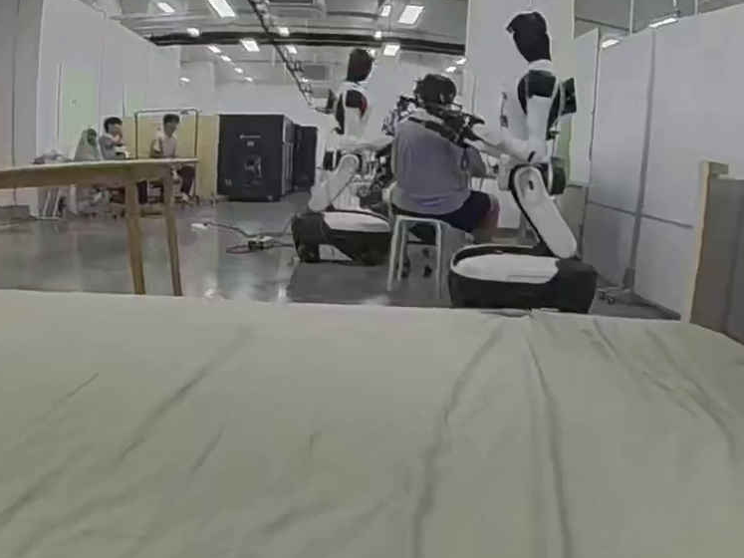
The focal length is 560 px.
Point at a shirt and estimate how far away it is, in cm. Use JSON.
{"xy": [431, 171], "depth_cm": 298.5}
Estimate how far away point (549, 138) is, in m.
2.429
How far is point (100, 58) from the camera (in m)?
6.367
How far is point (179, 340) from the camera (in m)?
0.864
